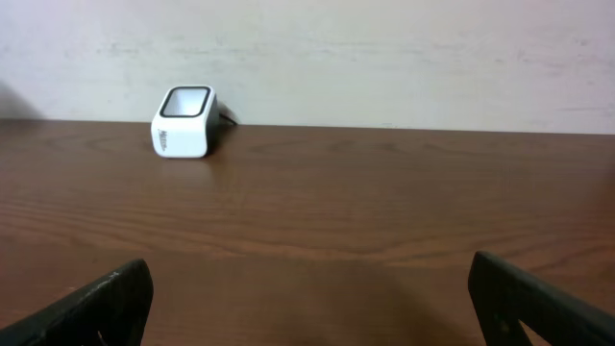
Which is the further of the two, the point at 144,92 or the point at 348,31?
the point at 144,92

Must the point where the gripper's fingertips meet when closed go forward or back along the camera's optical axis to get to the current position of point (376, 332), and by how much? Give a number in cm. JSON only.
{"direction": "forward", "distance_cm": 15.3}

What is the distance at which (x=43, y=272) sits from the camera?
0.305 m

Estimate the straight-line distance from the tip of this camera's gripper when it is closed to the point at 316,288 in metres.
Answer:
0.203

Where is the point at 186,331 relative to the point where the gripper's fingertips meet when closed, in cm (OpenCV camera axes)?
(-9.5, 9.5, 15.7)

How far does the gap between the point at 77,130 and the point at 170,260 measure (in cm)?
45.8

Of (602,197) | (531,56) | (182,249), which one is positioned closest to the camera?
(182,249)

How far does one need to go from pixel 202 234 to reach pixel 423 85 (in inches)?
17.38

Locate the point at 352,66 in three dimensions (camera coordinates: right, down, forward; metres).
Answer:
(0.083, -0.183, 0.544)

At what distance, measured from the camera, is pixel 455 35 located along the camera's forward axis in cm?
50.4

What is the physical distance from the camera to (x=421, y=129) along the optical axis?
588mm

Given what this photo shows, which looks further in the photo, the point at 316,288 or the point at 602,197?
the point at 602,197

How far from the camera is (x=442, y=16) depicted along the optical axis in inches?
19.38

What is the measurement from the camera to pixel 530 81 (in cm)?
53.0

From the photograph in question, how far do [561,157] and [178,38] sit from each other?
668 millimetres

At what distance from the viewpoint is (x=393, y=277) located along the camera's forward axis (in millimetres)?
294

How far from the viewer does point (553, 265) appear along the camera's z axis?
0.300m

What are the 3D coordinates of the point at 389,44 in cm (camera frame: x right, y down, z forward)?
(14.2, -21.3, 52.0)

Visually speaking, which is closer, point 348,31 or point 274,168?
point 274,168

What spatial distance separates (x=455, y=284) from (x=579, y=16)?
0.486 metres

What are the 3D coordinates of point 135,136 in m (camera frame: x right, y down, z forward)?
(-0.313, -0.065, 0.576)

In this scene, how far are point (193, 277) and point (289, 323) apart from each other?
10.6 cm

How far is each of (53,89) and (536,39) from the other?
88.9 cm

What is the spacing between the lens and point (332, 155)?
0.502 metres

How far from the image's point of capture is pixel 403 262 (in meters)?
0.309

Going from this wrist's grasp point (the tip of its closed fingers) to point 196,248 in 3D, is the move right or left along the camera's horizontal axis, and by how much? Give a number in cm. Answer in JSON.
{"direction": "left", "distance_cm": 11.5}

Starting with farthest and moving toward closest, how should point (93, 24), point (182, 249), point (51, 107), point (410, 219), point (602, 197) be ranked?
point (51, 107)
point (93, 24)
point (602, 197)
point (410, 219)
point (182, 249)
